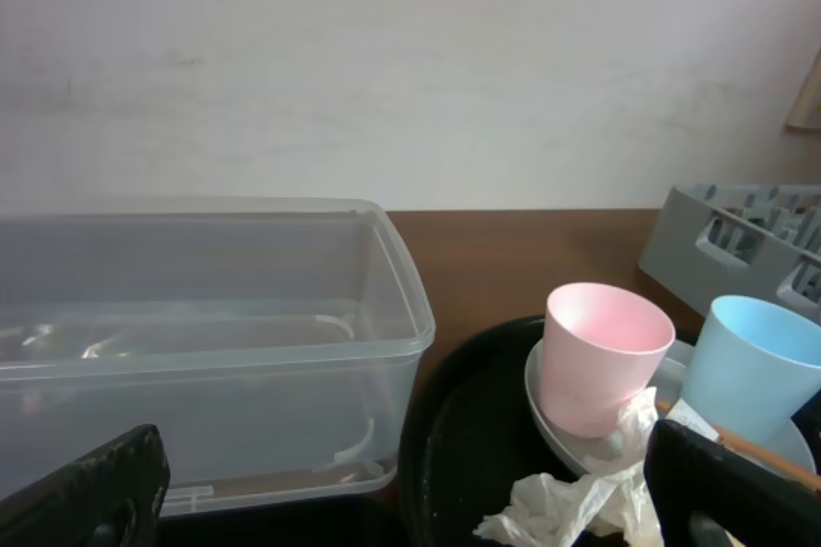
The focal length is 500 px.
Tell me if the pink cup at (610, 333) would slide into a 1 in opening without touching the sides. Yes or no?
no
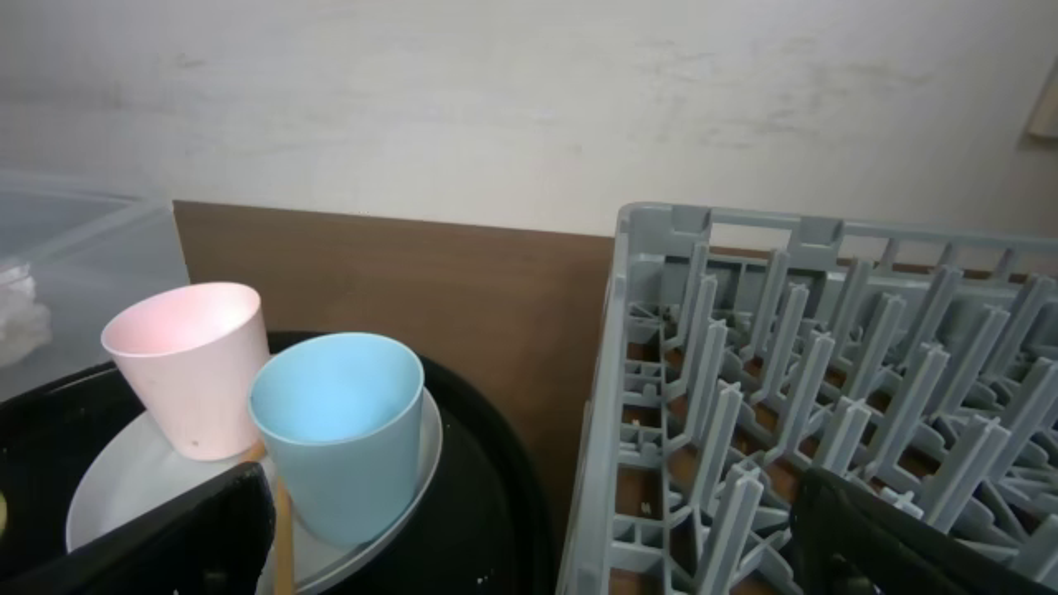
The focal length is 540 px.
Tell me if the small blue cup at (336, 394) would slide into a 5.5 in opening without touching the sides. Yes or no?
yes
